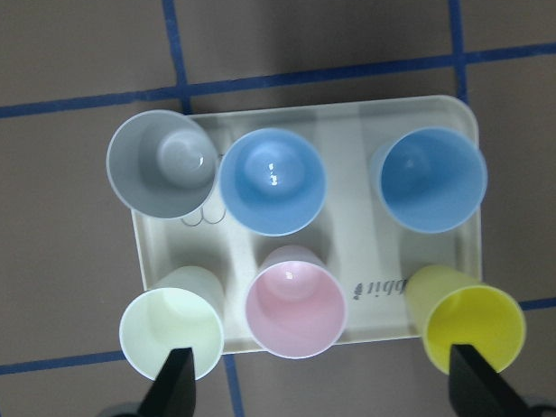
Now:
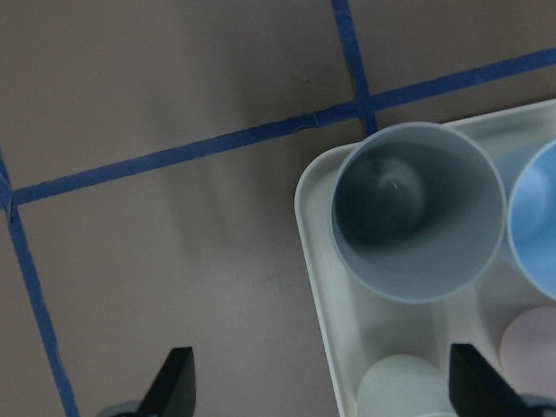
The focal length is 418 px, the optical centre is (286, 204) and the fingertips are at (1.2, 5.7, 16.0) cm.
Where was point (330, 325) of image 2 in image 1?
[146, 242]
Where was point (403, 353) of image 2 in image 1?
[198, 266]
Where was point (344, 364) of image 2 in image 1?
[155, 268]
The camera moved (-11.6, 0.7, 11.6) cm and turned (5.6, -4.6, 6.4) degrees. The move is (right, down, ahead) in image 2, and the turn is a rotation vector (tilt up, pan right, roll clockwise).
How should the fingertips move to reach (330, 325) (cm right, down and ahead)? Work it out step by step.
In image 1: (146, 242)
Lens distortion: small
Without the rotation = (146, 242) rotated by (-5.6, 4.6, -6.4) degrees = (188, 296)
Shift in x = 188 − 330 = -142 px
Pixels from centre = 188 − 286 = -98 px
Depth = (focal length × move right − pixels from centre × move ahead) / shift = (418 × (-11.6) − (-98) × 11.6) / (-142) = (-4848.8 − (-1136.8)) / (-142) = -3712 / (-142) = 26.1 cm
Right of the camera = (x − centre x) × depth / focal length = (330 − 286) × 26.1 / 418 = 2.7 cm
Down from the camera = (y − centre y) × depth / focal length = (325 − 204) × 26.1 / 418 = 7.6 cm
Offset = (right, down, depth) − fingertips = (2.7, 7.6, 26.1) − (1.2, 5.7, 16.0) = (1.5, 1.9, 10.1) cm
If I closed now, would that point be between the fingertips? no
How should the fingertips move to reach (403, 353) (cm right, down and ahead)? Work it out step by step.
In image 1: (198, 266)
Lens distortion: small
Without the rotation = (198, 266) rotated by (-5.6, 4.6, -6.4) degrees = (241, 315)
Shift in x = 241 − 403 = -162 px
Pixels from centre = 241 − 286 = -45 px
Depth = (focal length × move right − pixels from centre × move ahead) / shift = (418 × (-11.6) − (-45) × 11.6) / (-162) = (-4848.8 − (-522)) / (-162) = -4326.8 / (-162) = 26.7 cm
Right of the camera = (x − centre x) × depth / focal length = (403 − 286) × 26.7 / 418 = 7.5 cm
Down from the camera = (y − centre y) × depth / focal length = (353 − 204) × 26.7 / 418 = 9.5 cm
Offset = (right, down, depth) − fingertips = (7.5, 9.5, 26.7) − (1.2, 5.7, 16.0) = (6.3, 3.8, 10.7) cm
If I closed now, would that point be between the fingertips? no
